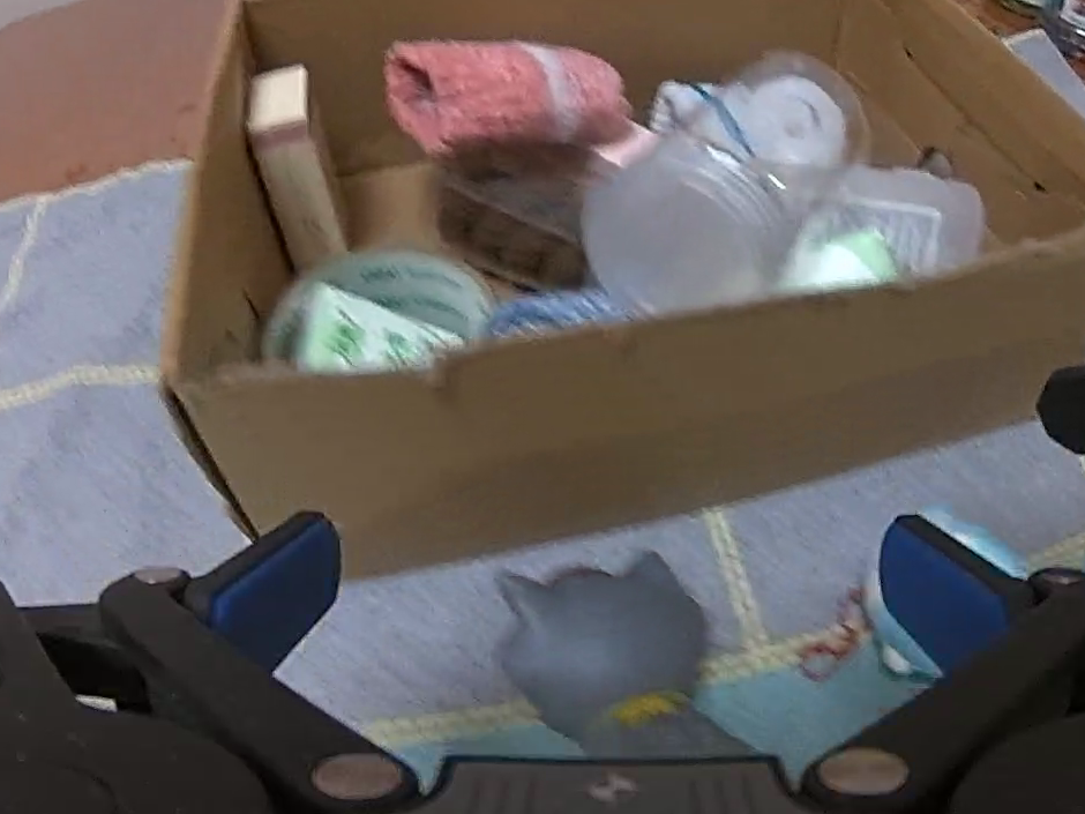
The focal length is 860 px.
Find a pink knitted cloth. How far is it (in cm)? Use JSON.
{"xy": [506, 92], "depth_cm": 30.9}
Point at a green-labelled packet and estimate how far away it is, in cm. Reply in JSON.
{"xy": [356, 329], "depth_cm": 27.1}
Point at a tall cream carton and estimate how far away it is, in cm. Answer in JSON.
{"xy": [292, 162], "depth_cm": 30.6}
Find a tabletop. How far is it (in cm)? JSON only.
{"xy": [79, 52], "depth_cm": 51.4}
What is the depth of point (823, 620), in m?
0.25
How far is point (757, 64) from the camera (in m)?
0.41
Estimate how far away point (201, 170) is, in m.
0.23
